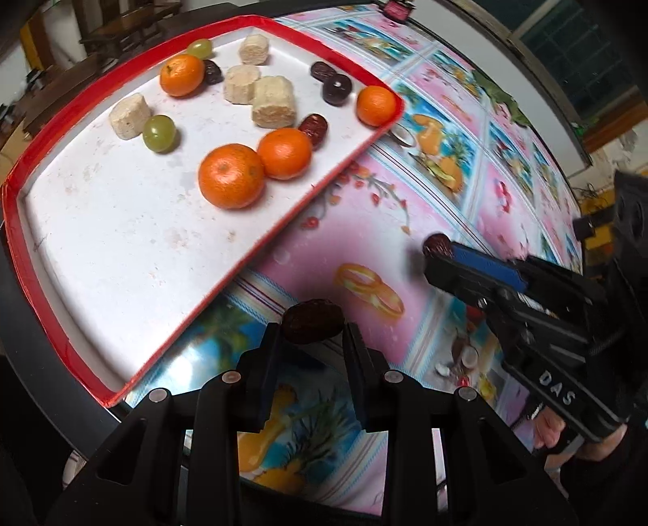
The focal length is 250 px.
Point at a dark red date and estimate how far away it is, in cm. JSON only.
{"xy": [312, 322], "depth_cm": 11.7}
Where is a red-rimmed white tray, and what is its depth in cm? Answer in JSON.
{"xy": [101, 251], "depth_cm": 11.2}
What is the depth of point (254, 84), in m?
0.142
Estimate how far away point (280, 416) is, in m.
0.124
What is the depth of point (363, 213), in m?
0.168
